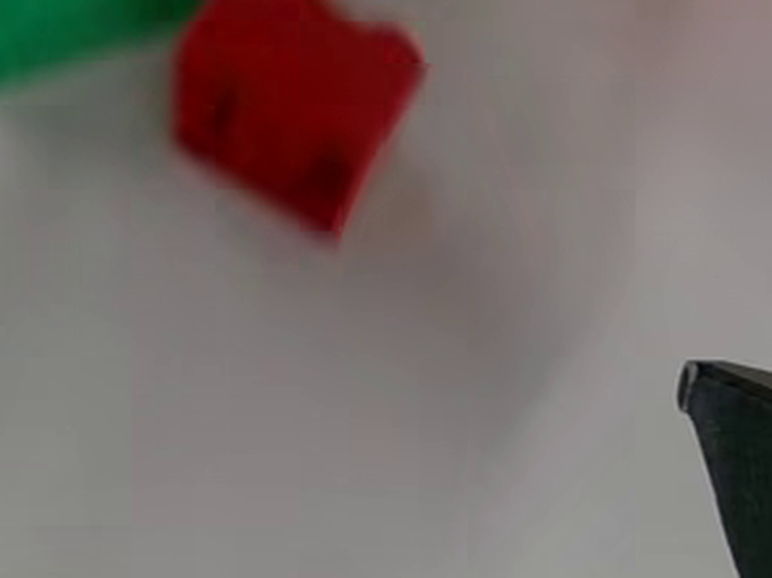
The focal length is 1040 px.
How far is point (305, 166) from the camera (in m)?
0.16
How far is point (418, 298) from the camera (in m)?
0.17
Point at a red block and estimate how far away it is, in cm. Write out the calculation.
Position in the image: (292, 93)
Edges: (184, 34), (381, 145)
Size in the image = √((381 - 184)² + (145 - 34)²) = 226 px
Physical size ≈ 3.3 cm
Distance = focal length · physical size / size in the image = 1040 · 3.3 / 226 = 15.2 cm
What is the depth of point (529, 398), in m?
0.16
